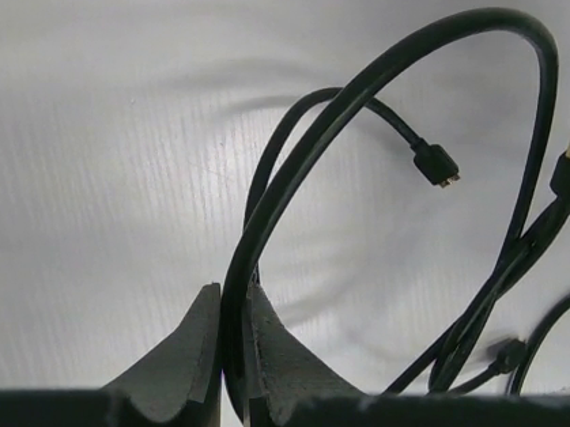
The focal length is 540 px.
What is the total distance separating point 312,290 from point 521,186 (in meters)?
0.13

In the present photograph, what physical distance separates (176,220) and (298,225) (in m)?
0.07

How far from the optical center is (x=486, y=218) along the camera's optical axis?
32.8 cm

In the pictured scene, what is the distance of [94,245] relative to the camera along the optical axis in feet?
0.82

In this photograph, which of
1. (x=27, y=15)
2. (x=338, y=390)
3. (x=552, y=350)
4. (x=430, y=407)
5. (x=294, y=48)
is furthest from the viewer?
(x=552, y=350)

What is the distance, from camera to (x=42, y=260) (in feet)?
0.80

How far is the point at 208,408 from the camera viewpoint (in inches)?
2.96

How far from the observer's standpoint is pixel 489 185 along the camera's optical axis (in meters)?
0.33

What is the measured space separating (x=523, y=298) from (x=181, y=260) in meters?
0.22

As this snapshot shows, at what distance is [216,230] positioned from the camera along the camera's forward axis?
271 millimetres

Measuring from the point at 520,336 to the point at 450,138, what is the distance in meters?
0.14

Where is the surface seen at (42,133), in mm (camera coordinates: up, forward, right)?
(37, 239, -115)

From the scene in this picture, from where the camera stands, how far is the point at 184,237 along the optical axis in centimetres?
26.6

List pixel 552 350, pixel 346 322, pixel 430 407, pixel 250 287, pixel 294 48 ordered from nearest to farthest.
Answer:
pixel 430 407
pixel 250 287
pixel 294 48
pixel 346 322
pixel 552 350

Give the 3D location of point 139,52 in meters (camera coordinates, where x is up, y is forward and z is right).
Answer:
(0.077, 0.251, -0.071)

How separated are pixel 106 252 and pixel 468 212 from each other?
0.685 feet

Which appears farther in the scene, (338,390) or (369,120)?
(369,120)

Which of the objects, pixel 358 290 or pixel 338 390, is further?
pixel 358 290

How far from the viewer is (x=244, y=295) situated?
0.404ft

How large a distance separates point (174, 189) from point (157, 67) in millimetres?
60

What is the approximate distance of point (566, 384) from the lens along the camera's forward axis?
1.191 ft

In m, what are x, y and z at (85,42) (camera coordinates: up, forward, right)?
(0.080, 0.242, -0.095)
